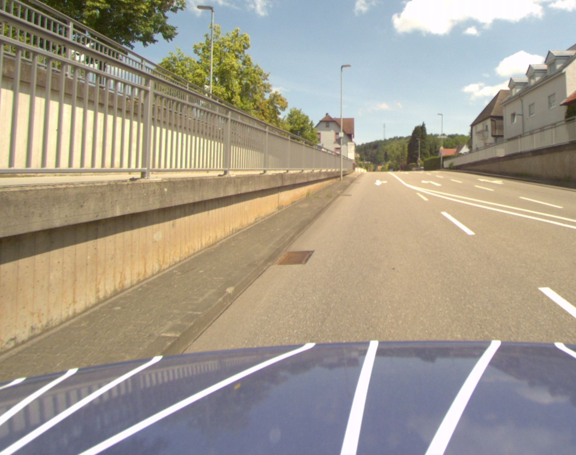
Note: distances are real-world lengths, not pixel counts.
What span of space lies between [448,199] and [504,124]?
1299 inches

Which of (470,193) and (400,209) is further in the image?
(470,193)

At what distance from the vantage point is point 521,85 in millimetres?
33565

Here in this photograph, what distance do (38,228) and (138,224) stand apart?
120 centimetres

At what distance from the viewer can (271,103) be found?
119 feet

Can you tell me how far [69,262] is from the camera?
12.8ft

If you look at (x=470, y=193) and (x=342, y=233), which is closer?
(x=342, y=233)

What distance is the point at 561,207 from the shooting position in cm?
979

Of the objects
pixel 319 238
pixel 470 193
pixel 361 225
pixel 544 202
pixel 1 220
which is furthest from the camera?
pixel 470 193

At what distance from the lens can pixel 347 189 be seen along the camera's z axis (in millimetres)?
19895

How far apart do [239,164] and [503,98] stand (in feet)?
160

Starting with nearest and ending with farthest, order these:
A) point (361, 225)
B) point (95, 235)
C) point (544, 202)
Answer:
point (95, 235) < point (361, 225) < point (544, 202)

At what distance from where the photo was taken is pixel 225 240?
7.13 m

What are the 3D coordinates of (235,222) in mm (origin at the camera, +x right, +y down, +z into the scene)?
(-918, -138, 7571)

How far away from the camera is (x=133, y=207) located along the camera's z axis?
14.7ft

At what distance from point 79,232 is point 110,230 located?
376 mm

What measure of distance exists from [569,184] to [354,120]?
56859 mm

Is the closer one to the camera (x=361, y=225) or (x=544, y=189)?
(x=361, y=225)

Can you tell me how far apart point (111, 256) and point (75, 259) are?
0.45 meters

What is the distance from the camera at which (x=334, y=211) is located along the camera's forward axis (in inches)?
471

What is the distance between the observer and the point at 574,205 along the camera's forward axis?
9.87m

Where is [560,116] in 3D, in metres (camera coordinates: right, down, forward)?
(23.37, -9.16, 25.64)

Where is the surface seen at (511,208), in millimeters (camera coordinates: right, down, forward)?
(6976, -488, 10132)
